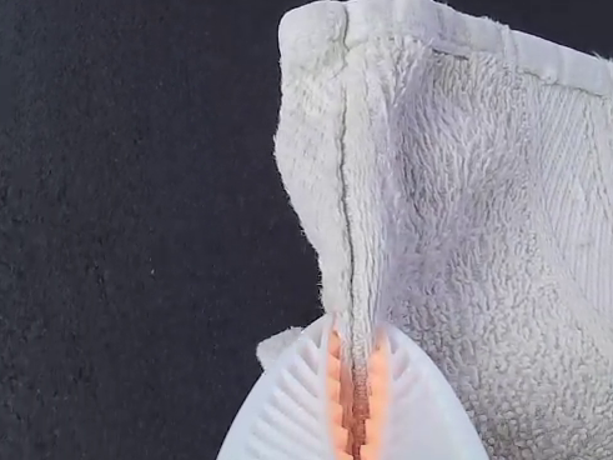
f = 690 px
Between the spot at pixel (428, 239) and the spot at pixel (207, 265), the greater distance from the camera belongs to the spot at pixel (207, 265).
Taking depth into account, the spot at pixel (207, 265) and the spot at pixel (167, 161) are 1.3 inches apart.
Checking the spot at pixel (48, 365) against the spot at pixel (534, 295), the farther from the camera turns out to be the spot at pixel (48, 365).
Straight-line distance, the spot at pixel (262, 186) to the spot at pixel (14, 54): 4.0 inches.
